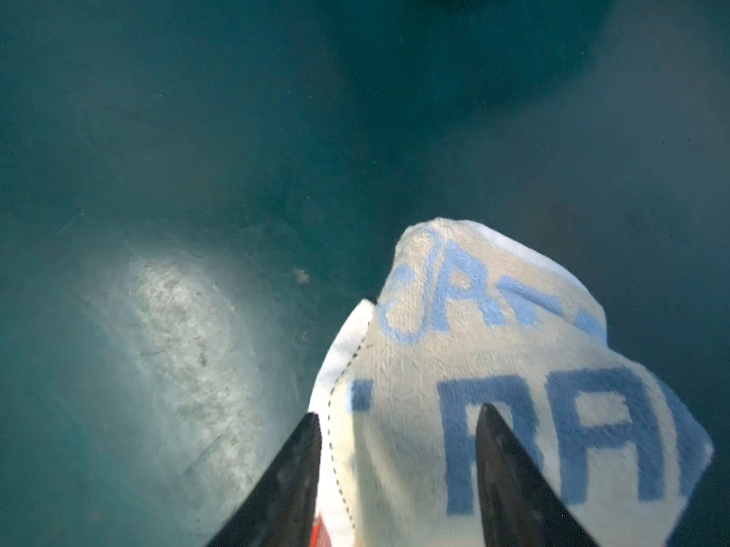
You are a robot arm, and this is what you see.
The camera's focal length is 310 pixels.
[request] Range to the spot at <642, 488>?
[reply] Roughly 10.8 centimetres.
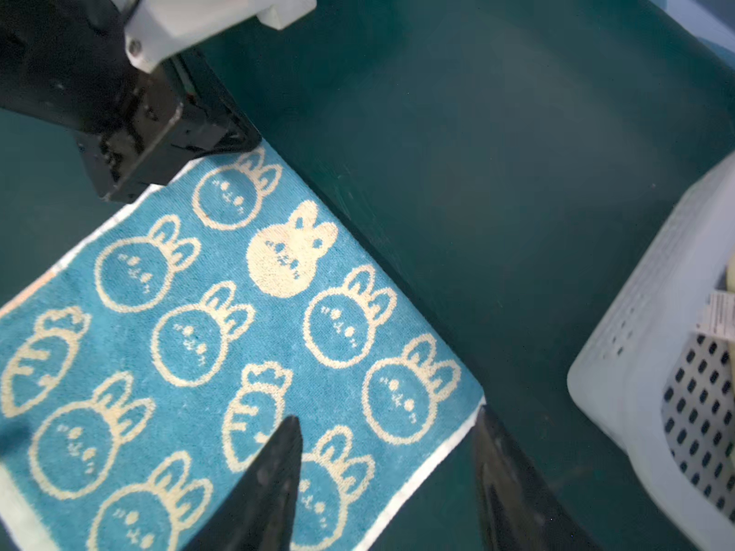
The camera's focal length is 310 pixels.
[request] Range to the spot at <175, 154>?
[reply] Roughly 15.2 centimetres.
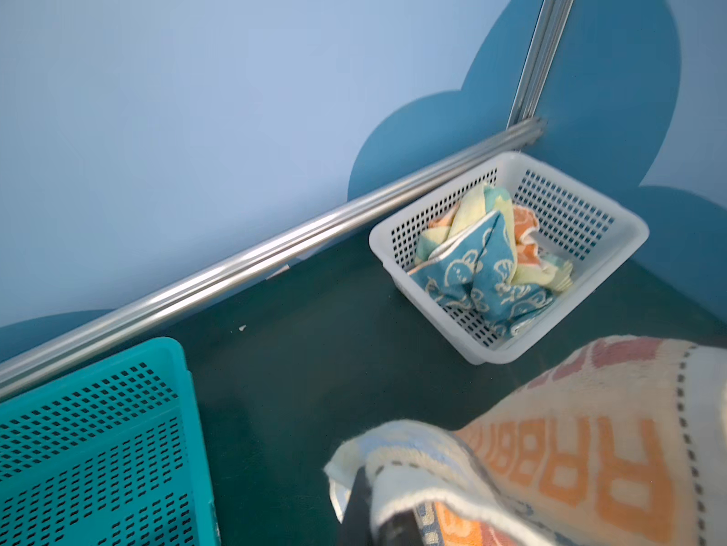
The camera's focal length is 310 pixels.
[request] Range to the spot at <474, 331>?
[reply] Roughly 45.5 centimetres.
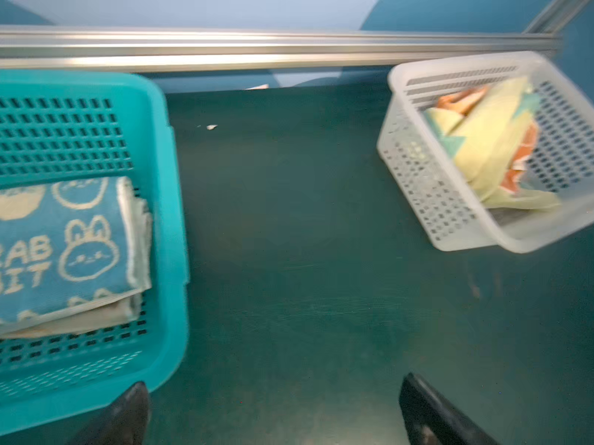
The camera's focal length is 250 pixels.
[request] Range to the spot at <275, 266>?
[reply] Roughly 29.9 centimetres.
